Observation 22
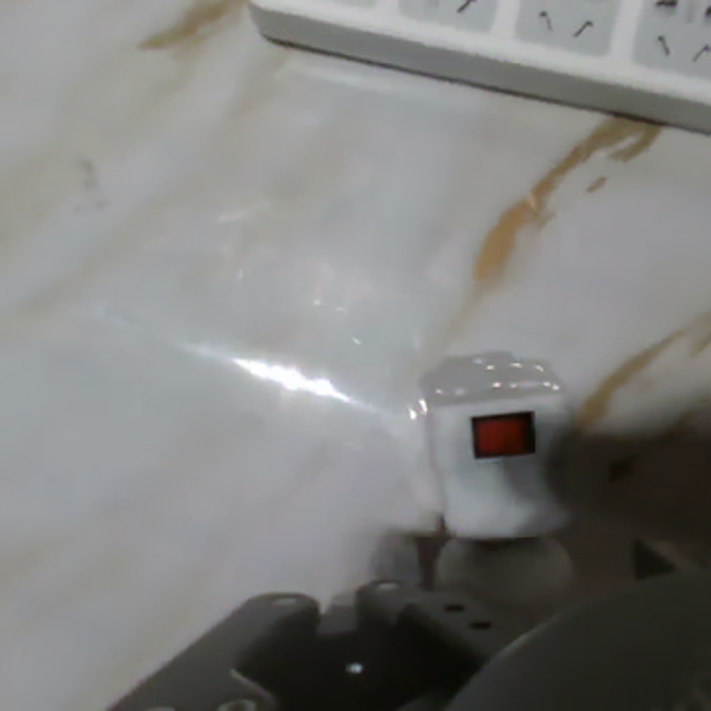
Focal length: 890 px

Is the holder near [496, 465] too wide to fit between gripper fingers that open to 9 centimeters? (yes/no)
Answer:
no
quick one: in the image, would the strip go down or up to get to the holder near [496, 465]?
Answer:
down
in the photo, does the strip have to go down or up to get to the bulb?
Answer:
down
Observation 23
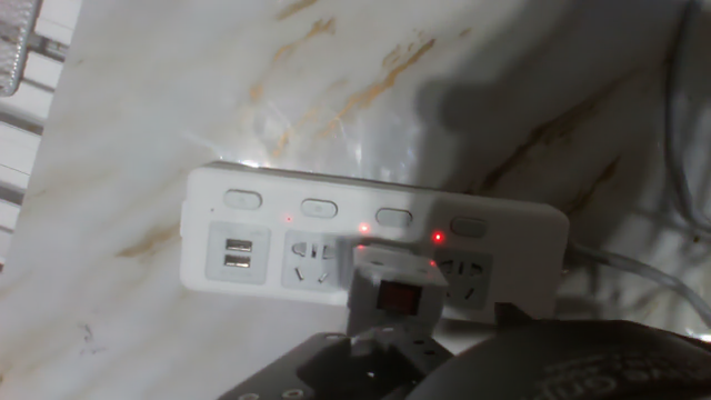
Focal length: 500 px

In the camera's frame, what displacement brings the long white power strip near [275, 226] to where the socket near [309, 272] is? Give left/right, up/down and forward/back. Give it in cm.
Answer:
1.8 to the right / 2.6 down / 0.5 forward
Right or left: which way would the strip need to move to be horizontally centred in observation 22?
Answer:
left
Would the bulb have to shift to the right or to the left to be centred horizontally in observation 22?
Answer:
left
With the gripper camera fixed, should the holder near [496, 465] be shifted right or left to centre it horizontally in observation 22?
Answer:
left
